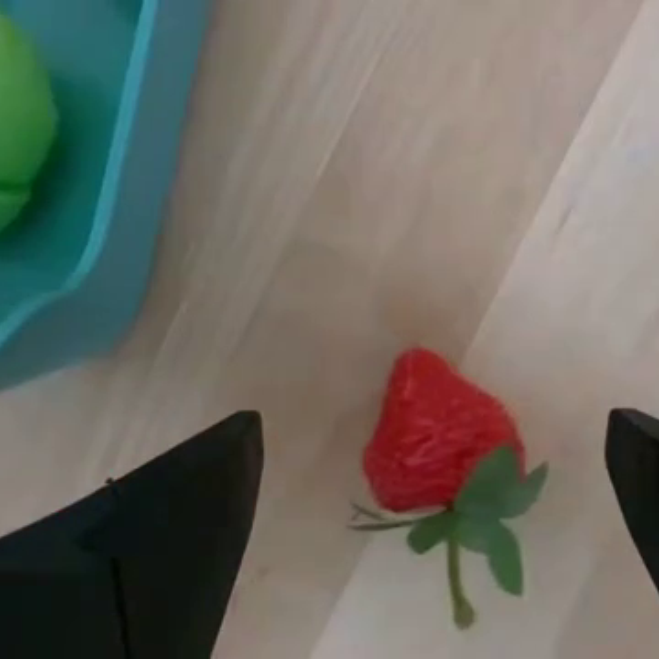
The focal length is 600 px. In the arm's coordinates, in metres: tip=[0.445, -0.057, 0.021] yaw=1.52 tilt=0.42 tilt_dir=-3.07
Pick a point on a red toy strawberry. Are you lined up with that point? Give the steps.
Red toy strawberry: at (443, 451)
Where the gripper would land: (434, 433)
Offset right in the picture: about 0.001 m
Offset up in the picture: about -0.003 m
Picture right, in the arm's axes = (cos(yaw), sin(yaw)) = (cos(1.52), sin(1.52)) = (0.051, 0.999)
Picture up, in the arm's axes = (-sin(yaw), cos(yaw)) = (-0.999, 0.051)
Move = offset right * picture right + offset up * picture up = 0.001 * (0.051, 0.999) + (-0.003) * (-0.999, 0.051) = (0.003, 0.001) m
Goal = tip + move = (0.445, -0.057) + (0.003, 0.001) = (0.448, -0.056) m
Distance to move = sqrt(0.003^2 + 0.001^2) = 0.003 m
Lined up (within 0.02 m)? 0.003 < 0.02, so yes
